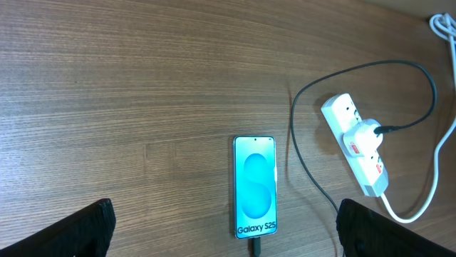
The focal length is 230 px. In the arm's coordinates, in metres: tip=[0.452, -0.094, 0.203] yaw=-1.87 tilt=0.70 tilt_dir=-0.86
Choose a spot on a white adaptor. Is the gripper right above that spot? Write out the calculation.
White adaptor: at (358, 140)
Where the gripper would land: (157, 174)
Offset right in the image ≈ 0.310 m
Offset up in the image ≈ 0.052 m
Image right, in the arm's axes = (cos(yaw), sin(yaw)) = (cos(-1.87), sin(-1.87)) = (-0.295, -0.956)
Image up, in the arm's axes = (-sin(yaw), cos(yaw)) = (0.956, -0.295)
Move = offset right × image right + offset up × image up = 0.310 × (-0.295, -0.956) + 0.052 × (0.956, -0.295) = (-0.042, -0.312) m
Target = tip + move = (0.452, -0.094) + (-0.042, -0.312) = (0.410, -0.406) m
Distance to move = √((-0.042)² + (-0.312)²) = 0.315 m
Lined up (within 0.02 m)? 0.315 ≥ 0.02, so no
